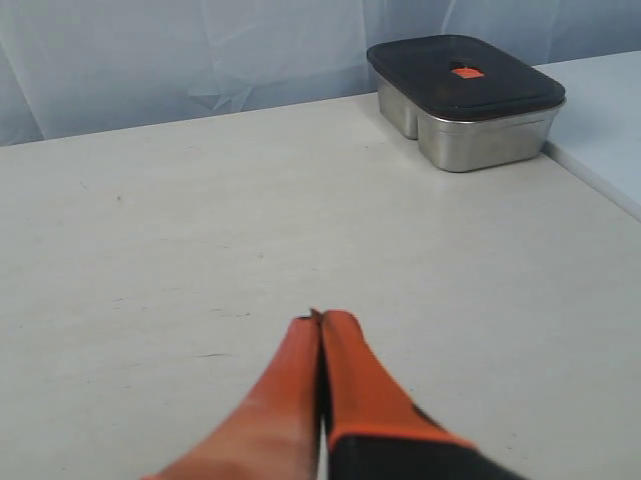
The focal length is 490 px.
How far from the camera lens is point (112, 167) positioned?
585mm

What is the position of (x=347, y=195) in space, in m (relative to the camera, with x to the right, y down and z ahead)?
(0.029, -0.025, 0.509)

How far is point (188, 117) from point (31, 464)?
21.25 inches

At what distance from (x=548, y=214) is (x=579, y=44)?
514 millimetres

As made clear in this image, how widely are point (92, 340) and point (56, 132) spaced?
45.7 centimetres

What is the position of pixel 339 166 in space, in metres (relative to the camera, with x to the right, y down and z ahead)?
(0.022, -0.061, 0.560)

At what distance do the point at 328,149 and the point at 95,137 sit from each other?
0.31 m

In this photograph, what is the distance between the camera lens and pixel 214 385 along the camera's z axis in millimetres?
330

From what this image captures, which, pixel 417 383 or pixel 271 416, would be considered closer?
pixel 271 416

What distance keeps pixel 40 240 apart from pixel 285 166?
0.26 metres

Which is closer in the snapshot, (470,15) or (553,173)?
(553,173)

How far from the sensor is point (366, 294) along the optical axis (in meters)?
0.39

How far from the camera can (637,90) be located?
66.0 centimetres

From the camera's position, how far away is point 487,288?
391 millimetres

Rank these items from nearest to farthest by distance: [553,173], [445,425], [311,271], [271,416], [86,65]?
[271,416] → [445,425] → [311,271] → [553,173] → [86,65]

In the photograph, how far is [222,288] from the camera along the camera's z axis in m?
0.41

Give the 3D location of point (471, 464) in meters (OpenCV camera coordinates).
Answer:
(0.019, 0.030, 0.061)

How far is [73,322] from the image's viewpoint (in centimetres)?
38.4

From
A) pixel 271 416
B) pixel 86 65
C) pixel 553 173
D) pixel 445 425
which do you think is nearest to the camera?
pixel 271 416

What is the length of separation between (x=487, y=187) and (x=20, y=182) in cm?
51.4

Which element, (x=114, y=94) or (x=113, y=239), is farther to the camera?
(x=114, y=94)

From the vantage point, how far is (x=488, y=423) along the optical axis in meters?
0.30

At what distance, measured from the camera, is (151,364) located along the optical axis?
34.7cm
